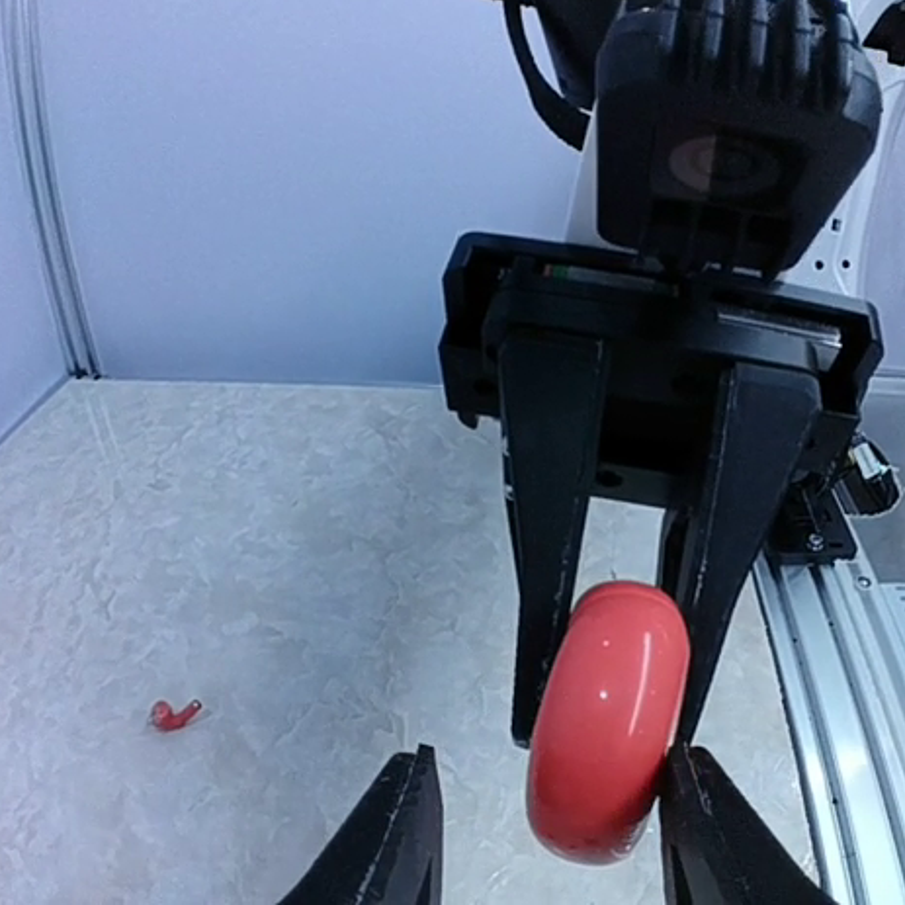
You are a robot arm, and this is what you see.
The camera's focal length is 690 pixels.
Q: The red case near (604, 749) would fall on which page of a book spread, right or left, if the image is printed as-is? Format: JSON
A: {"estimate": "right"}
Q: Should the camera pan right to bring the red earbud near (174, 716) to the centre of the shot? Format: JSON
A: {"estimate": "no"}
